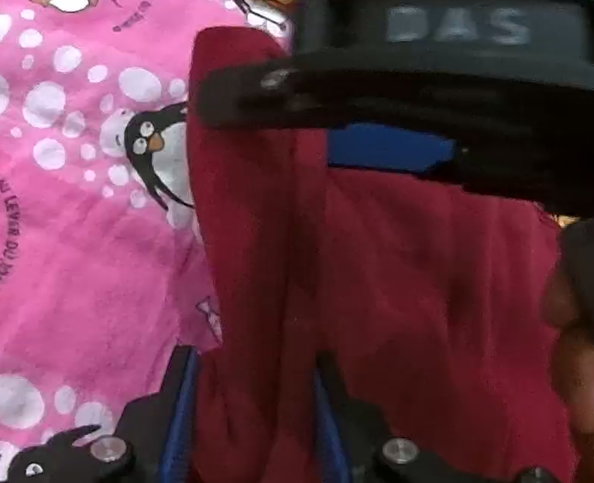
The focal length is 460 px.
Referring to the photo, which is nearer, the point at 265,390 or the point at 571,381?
the point at 571,381

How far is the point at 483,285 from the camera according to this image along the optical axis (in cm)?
22.4

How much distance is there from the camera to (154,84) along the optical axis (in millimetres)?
184

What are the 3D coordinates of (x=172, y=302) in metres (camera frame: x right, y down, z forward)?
(-0.047, 0.023, 0.167)

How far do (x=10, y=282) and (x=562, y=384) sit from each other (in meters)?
0.159

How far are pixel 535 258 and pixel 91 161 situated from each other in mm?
252

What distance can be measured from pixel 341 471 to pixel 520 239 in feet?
0.743

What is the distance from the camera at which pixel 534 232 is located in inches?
10.69

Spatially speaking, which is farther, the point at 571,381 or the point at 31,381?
the point at 31,381

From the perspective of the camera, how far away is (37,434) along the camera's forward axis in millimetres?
113

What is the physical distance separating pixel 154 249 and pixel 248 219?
0.203ft

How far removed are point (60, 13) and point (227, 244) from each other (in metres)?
0.143

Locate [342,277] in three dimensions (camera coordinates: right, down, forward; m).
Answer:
(0.017, 0.013, 0.171)

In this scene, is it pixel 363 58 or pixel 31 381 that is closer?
pixel 363 58

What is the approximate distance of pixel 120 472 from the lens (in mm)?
70

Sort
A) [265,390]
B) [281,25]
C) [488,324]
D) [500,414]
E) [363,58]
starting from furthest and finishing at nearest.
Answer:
[281,25] > [488,324] > [500,414] > [265,390] > [363,58]

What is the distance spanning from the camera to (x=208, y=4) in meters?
0.224

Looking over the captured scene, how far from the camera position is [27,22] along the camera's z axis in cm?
15.9

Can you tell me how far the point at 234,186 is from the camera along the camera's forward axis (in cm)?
12.6

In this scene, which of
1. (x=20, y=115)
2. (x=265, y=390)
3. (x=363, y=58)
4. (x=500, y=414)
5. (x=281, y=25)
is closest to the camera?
(x=363, y=58)

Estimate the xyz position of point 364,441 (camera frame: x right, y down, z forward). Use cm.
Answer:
(1.4, 4.0, 8.6)

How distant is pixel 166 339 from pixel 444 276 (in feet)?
0.442

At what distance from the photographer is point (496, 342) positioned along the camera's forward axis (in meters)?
0.223
